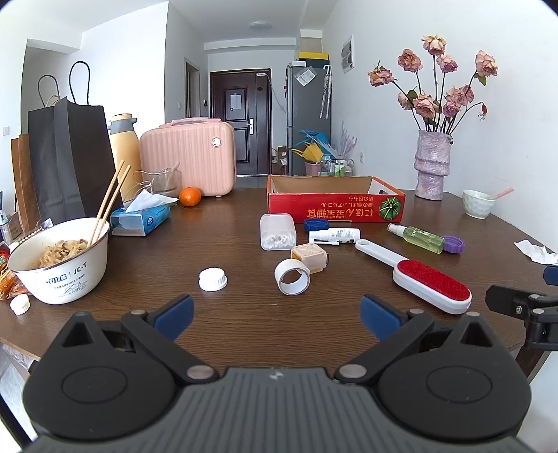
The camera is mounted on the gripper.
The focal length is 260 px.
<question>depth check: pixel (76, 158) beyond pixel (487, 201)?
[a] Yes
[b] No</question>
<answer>[b] No</answer>
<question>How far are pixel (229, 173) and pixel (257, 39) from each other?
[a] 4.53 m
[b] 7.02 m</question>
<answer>[a] 4.53 m</answer>
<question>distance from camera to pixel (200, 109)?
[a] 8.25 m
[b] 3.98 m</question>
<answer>[b] 3.98 m</answer>
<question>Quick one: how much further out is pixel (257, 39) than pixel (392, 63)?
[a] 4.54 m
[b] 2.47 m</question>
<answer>[b] 2.47 m</answer>
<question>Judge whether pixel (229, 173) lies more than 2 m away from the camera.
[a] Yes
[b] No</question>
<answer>[b] No</answer>
